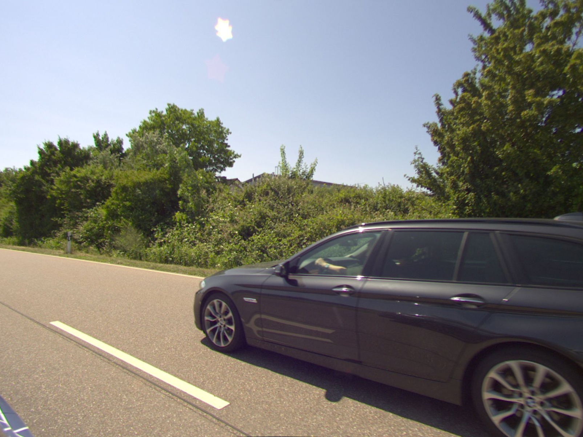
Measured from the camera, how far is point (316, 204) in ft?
47.7

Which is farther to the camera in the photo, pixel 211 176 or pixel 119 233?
pixel 211 176

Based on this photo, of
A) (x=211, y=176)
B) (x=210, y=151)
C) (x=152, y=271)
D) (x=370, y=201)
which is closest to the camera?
(x=152, y=271)

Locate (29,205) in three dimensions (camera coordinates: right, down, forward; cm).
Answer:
(-2135, -101, 2890)

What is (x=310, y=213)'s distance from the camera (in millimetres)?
14066

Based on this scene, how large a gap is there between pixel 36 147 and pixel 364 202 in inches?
1066

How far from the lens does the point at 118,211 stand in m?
19.1

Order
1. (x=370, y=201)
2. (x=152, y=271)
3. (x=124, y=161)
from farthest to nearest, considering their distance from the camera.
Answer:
(x=124, y=161) → (x=370, y=201) → (x=152, y=271)

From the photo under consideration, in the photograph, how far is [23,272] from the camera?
1148cm

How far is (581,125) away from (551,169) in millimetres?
1058

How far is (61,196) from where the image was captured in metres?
24.3

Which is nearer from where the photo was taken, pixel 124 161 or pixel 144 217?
pixel 144 217

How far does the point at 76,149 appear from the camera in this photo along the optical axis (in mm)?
28942

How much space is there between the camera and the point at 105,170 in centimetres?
2648

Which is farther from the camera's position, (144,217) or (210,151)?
(210,151)

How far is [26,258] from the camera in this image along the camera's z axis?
16494 millimetres

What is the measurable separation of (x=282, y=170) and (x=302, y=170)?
4.71 feet

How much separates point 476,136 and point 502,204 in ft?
5.77

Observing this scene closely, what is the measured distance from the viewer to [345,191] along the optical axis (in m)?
16.7

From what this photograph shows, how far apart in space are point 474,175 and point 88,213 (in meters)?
20.6

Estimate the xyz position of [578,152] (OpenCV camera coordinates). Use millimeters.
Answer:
(7205, -1611, 9393)

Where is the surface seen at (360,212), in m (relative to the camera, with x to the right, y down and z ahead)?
(2.52, -0.22, 13.33)

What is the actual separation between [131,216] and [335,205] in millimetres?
11106
